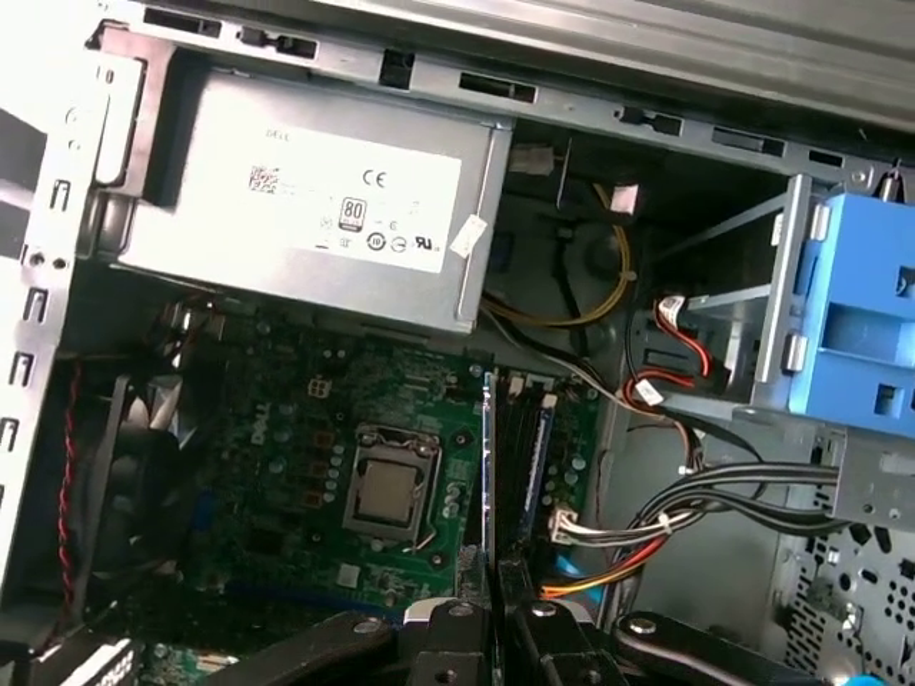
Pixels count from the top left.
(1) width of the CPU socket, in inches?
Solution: 2.0 inches
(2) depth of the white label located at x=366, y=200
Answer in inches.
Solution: 8.1 inches
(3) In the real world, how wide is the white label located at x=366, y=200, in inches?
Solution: 1.7 inches
